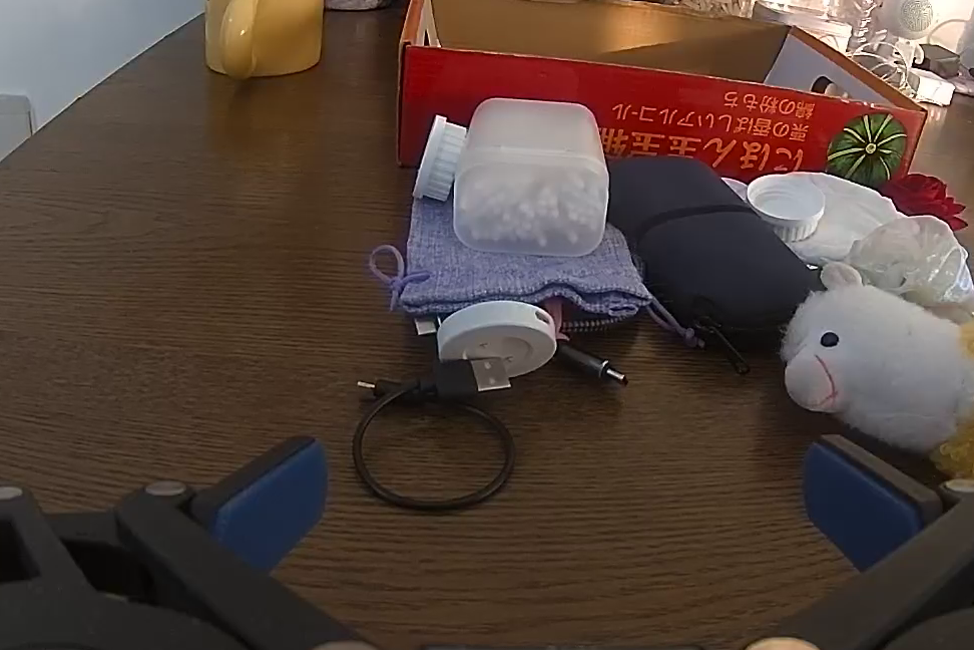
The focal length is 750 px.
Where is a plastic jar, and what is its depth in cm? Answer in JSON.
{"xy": [529, 175], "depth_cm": 30.6}
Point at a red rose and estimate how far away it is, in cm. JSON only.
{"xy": [913, 193], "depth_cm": 42.3}
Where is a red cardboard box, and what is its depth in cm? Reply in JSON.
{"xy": [752, 97], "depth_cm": 41.6}
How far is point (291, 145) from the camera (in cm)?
42.6
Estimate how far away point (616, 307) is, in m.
0.271
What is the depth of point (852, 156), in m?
0.448
